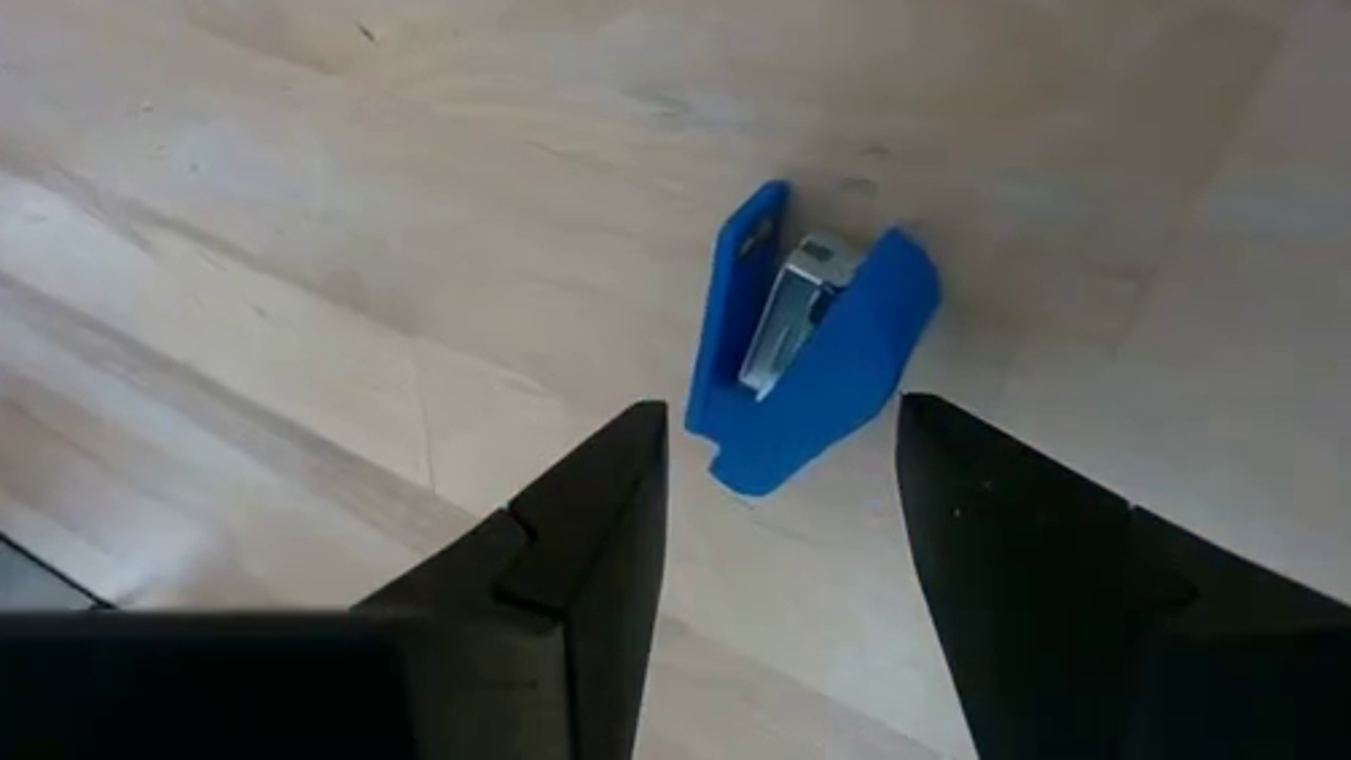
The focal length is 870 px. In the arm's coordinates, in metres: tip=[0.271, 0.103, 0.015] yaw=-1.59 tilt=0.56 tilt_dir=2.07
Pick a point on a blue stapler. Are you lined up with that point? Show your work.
Blue stapler: at (804, 331)
Where the gripper would land: (779, 428)
Offset right in the picture ≈ 0.000 m
Offset up in the picture ≈ 0.012 m
Picture right, in the arm's axes = (cos(yaw), sin(yaw)) = (cos(-1.59), sin(-1.59)) = (-0.019, -1.000)
Picture up, in the arm's axes = (-sin(yaw), cos(yaw)) = (1.000, -0.019)
Move = offset right × picture right + offset up × picture up = 0.000 × (-0.019, -1.000) + 0.012 × (1.000, -0.019) = (0.012, 0.000) m
Target = tip + move = (0.271, 0.103) + (0.012, 0.000) = (0.283, 0.103) m
Distance to move = √(0.012² + 0.000²) = 0.012 m
Lined up (within 0.02 m)? 0.012 < 0.02, so yes
